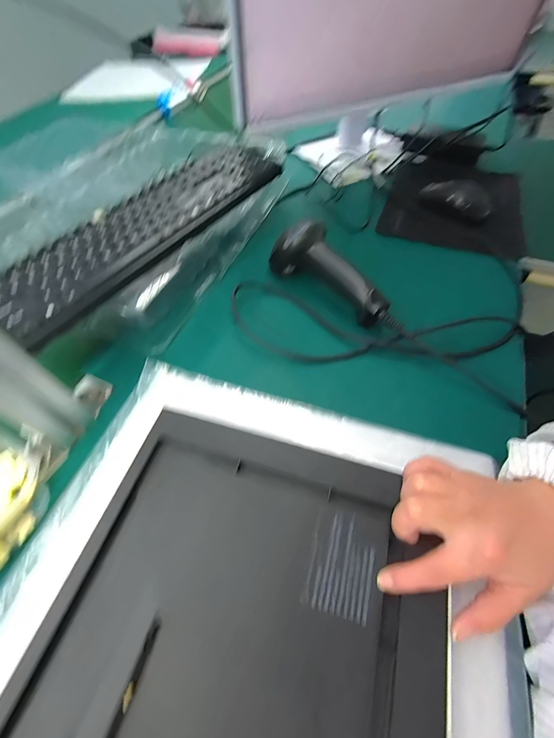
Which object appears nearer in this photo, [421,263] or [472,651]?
[472,651]

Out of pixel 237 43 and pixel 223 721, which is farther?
pixel 237 43

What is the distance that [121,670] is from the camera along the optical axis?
0.19 m

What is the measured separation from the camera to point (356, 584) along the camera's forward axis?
0.675 ft

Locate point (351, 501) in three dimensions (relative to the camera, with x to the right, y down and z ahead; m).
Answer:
(0.055, 0.099, 0.234)

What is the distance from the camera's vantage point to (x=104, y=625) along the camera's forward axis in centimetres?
20.7

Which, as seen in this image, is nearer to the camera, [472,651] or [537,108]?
[472,651]

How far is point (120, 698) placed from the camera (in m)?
0.18

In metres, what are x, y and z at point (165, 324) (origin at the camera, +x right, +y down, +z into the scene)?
(-0.134, -0.054, 0.378)

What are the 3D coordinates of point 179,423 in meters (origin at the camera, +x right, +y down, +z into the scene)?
(-0.087, 0.049, 0.280)

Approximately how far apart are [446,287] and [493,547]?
0.39 meters

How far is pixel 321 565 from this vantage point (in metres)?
0.21

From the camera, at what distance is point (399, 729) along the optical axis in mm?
179

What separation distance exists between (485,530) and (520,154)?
96.1 centimetres

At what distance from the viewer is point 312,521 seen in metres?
0.23

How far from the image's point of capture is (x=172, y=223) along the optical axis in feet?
1.20

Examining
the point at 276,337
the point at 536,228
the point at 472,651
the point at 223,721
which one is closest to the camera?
the point at 223,721

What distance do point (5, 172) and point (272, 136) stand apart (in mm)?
467

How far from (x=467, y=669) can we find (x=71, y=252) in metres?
0.49

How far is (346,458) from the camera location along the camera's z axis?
258 millimetres

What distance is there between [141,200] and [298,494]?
38.7 cm

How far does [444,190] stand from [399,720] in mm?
605

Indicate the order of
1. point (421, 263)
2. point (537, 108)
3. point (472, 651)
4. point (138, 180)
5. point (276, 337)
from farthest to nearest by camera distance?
point (537, 108) > point (138, 180) > point (421, 263) > point (276, 337) > point (472, 651)
